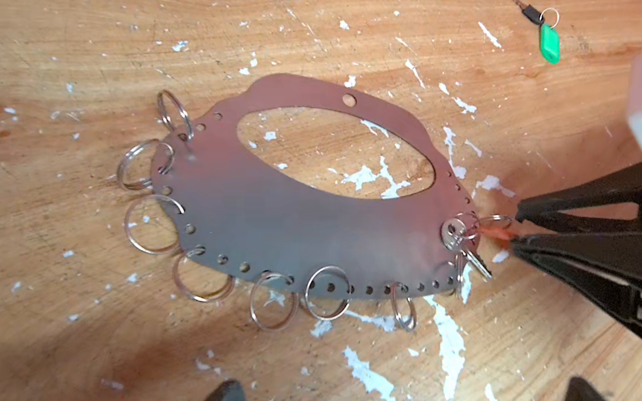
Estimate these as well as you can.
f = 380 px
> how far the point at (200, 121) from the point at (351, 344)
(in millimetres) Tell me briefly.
roughly 124 mm
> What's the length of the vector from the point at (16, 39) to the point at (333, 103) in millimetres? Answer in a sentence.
I'd say 144 mm.
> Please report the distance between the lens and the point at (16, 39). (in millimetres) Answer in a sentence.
It's 197 mm away.
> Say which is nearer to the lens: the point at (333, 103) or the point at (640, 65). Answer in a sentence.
The point at (640, 65) is in front.
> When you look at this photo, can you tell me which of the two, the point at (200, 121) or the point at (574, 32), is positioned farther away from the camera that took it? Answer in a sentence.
The point at (574, 32) is further.
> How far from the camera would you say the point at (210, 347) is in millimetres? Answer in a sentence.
That's 169 mm.
